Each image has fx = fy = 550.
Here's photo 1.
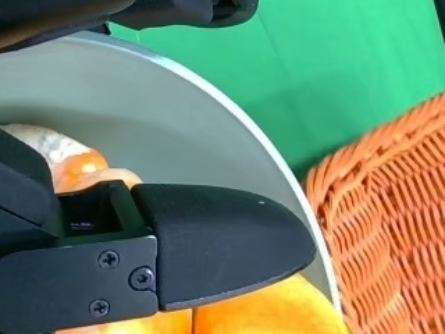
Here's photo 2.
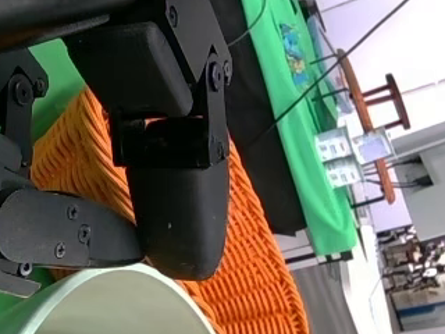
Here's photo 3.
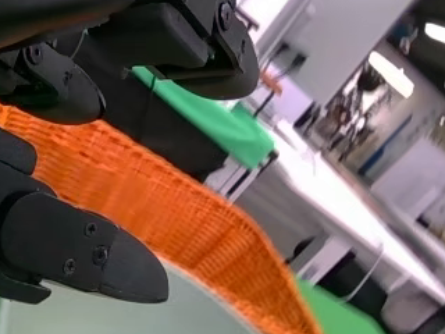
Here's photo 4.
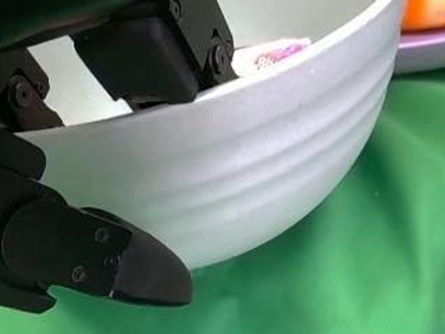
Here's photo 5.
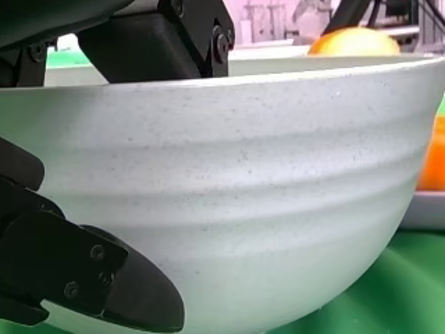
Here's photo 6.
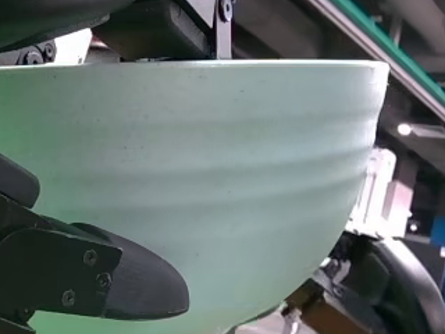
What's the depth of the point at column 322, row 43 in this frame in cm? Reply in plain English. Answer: Roughly 514.9 centimetres from the viewpoint.
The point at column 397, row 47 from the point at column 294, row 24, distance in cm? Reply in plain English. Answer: Roughly 88.7 centimetres in a straight line.
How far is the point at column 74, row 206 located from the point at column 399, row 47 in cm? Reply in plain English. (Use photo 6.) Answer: It's about 528.1 centimetres.
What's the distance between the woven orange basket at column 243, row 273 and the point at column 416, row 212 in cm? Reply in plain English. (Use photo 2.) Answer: It's about 103.8 centimetres.
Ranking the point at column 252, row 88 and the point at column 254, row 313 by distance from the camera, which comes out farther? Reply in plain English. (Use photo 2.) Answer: It's the point at column 252, row 88.
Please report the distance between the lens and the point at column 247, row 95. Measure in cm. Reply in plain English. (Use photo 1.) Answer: Estimated at 32.2 centimetres.
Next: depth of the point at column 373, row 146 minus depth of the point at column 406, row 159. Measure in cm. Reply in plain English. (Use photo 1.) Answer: About -10.7 centimetres.
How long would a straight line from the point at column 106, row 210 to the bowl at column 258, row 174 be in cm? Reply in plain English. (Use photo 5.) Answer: About 3.9 centimetres.
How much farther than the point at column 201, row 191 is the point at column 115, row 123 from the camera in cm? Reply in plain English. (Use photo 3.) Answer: 47.5 centimetres farther.
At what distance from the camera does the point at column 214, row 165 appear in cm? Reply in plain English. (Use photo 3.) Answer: 109.5 centimetres.
